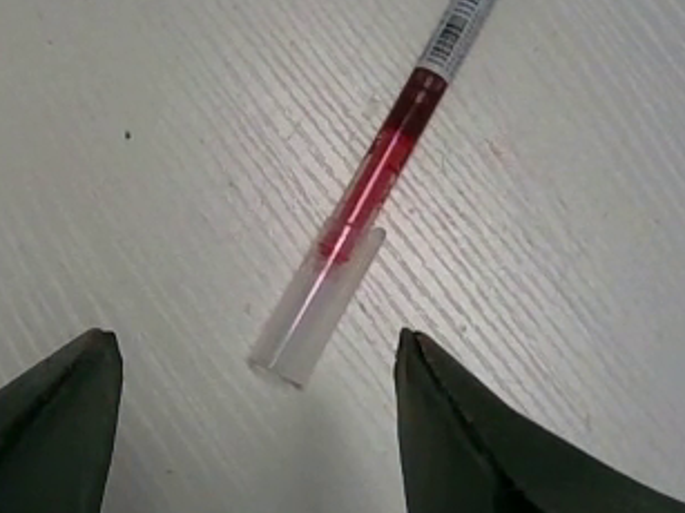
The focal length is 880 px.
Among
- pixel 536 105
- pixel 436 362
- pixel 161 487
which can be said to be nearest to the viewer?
pixel 436 362

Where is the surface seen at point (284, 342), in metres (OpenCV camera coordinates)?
(-0.014, 0.021, 0.213)

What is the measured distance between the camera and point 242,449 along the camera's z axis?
0.209m

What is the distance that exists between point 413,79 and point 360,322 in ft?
0.202

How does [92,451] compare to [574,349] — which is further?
[574,349]

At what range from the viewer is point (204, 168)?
0.719 ft

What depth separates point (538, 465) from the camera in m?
0.091

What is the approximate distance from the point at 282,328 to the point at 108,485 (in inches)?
2.20

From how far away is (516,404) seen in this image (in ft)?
0.702

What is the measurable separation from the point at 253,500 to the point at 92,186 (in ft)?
0.285

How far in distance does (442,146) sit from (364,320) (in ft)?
0.159

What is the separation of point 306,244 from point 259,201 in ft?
0.052

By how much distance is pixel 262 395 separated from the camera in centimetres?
21.1

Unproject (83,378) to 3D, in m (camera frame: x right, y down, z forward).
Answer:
(-0.037, 0.017, 0.122)

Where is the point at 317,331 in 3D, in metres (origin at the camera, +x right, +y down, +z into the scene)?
(-0.006, 0.018, 0.214)

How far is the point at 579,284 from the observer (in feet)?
0.721

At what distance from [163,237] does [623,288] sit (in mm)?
115

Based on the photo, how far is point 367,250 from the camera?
0.216 metres

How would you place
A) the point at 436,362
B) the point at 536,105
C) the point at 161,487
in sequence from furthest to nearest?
the point at 536,105 → the point at 161,487 → the point at 436,362

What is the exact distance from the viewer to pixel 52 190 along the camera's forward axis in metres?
0.216

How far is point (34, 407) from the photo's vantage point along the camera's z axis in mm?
104

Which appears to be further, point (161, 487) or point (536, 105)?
point (536, 105)

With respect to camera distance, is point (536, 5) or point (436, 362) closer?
point (436, 362)
